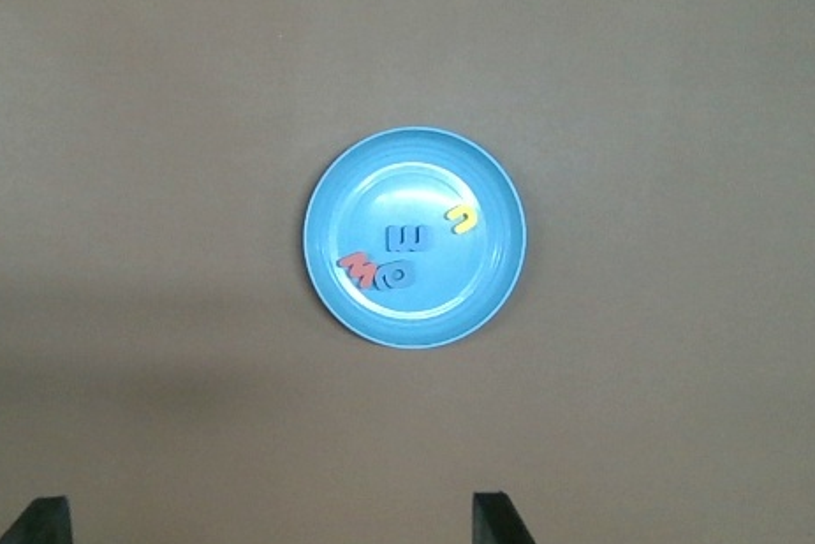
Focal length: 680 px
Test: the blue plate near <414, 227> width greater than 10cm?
Yes.

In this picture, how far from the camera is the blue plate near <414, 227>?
It's 62cm away.

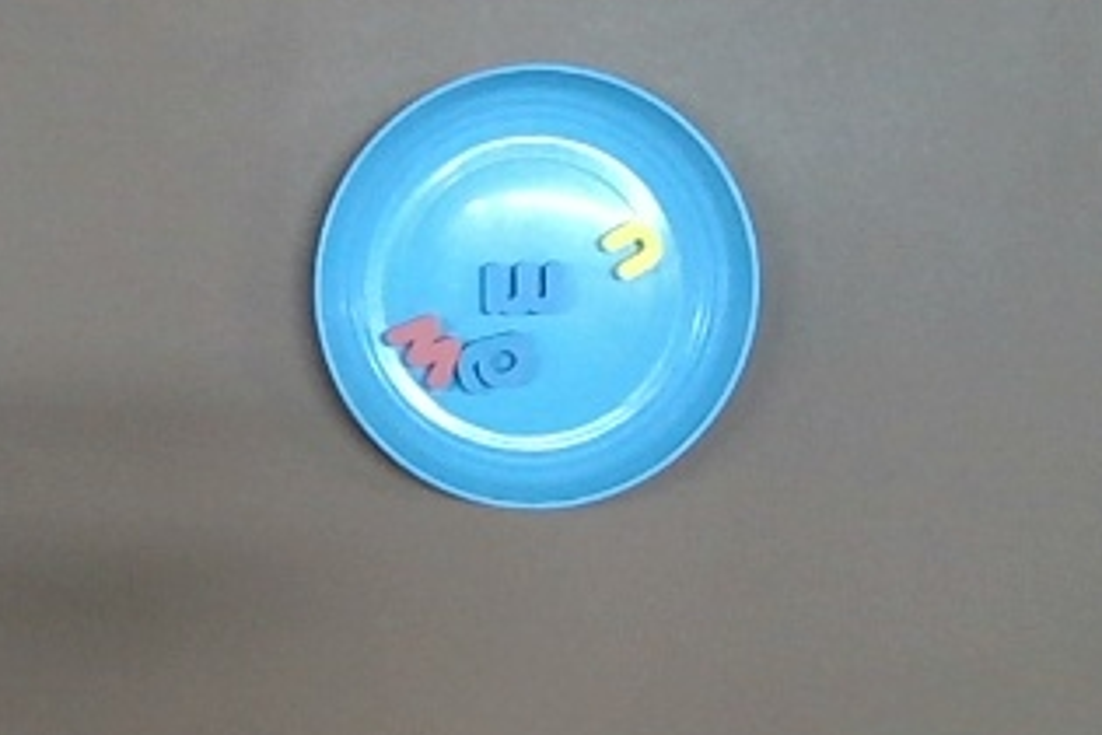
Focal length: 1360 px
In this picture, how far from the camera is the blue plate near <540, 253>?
It's 62cm away.

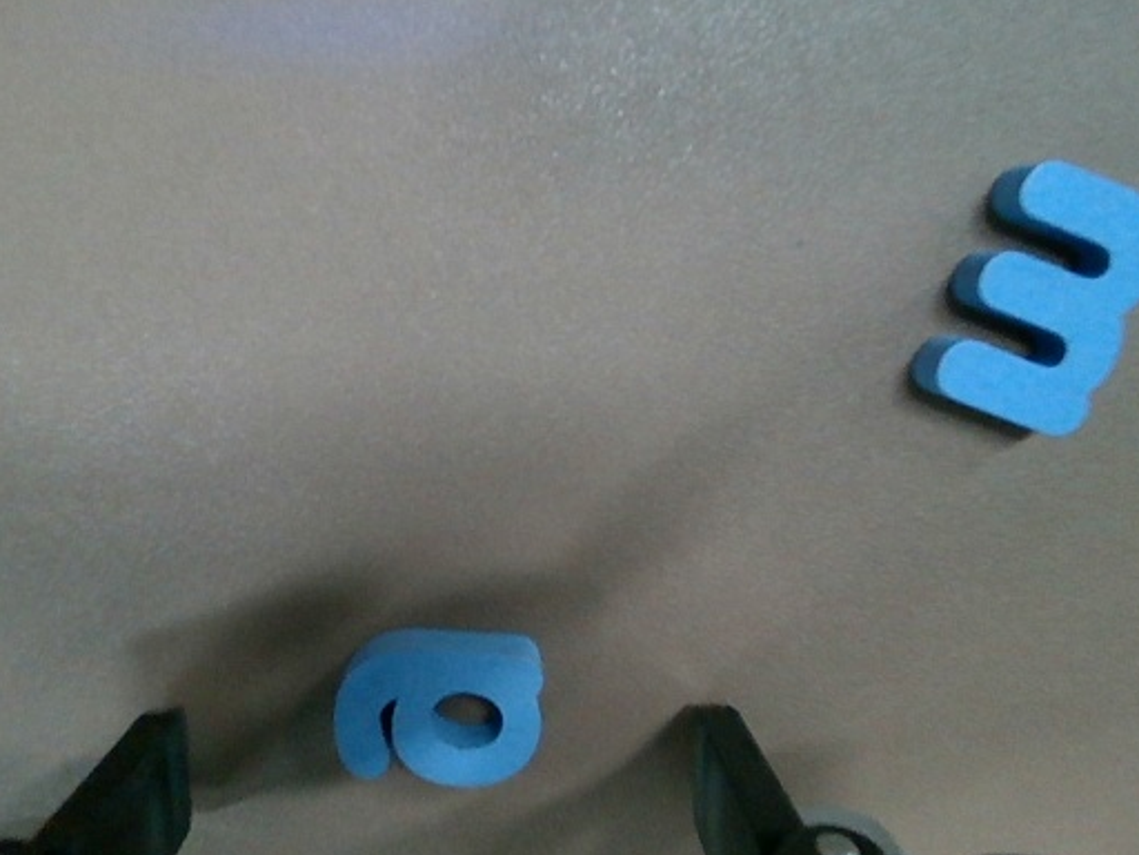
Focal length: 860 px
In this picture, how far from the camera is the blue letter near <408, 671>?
It's 13cm away.

